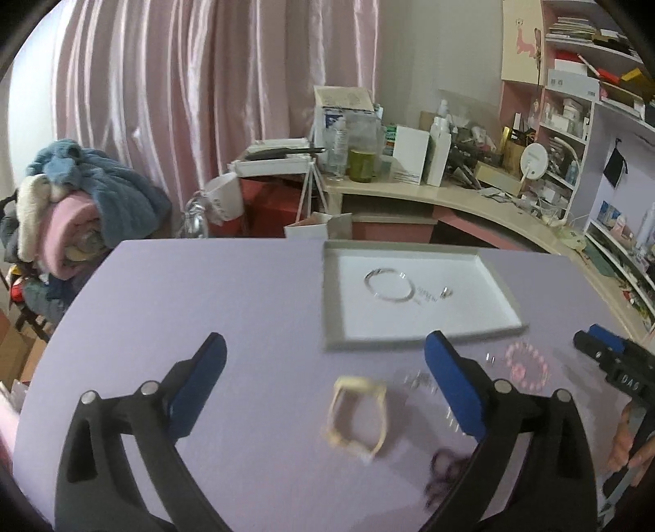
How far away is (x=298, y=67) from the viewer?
76.1 centimetres

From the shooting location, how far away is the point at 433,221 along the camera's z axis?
0.80 meters

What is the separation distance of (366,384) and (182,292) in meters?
0.29

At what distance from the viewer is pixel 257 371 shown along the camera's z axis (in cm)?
24.7

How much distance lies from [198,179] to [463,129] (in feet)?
3.78

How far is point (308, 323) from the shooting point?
30.4 centimetres

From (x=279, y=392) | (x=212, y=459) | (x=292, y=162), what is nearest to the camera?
(x=212, y=459)

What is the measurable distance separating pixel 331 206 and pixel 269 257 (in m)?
0.36

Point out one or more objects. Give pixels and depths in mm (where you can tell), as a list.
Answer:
- grey tray (332, 303): 329 mm
- cream square bangle (359, 415)
- pink bead bracelet (527, 366)
- silver bangle (387, 283)
- cluttered curved desk (470, 201): 731 mm

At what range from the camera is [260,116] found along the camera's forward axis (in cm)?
83.0

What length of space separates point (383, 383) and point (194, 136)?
3.375ft

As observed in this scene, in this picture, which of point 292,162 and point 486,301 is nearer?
point 486,301

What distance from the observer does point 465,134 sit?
0.85m

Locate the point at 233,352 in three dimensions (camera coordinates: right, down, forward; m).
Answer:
(-0.107, 0.097, 0.264)

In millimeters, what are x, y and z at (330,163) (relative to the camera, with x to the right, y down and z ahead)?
(12, -314, 712)

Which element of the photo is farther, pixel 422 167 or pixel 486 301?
pixel 422 167

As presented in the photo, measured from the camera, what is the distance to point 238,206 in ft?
2.08

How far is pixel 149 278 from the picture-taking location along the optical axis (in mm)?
347
